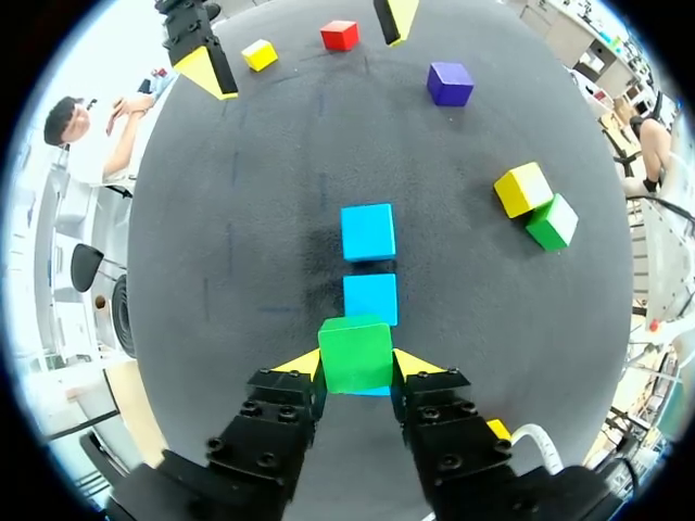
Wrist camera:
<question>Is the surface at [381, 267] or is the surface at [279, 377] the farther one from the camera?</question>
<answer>The surface at [381, 267].</answer>
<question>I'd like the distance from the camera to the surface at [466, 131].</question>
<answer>~15.5 centimetres.</answer>
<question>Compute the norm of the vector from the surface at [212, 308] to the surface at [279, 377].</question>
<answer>~14.2 centimetres.</answer>
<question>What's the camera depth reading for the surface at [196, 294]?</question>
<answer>~17.5 centimetres.</answer>
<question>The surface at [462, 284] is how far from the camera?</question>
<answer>~15.1 centimetres.</answer>
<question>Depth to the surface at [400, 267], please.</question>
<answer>~15.7 centimetres.</answer>
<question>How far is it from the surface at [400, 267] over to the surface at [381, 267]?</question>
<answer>~1.3 centimetres.</answer>
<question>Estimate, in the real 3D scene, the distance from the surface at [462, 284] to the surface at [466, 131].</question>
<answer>~12.9 centimetres.</answer>
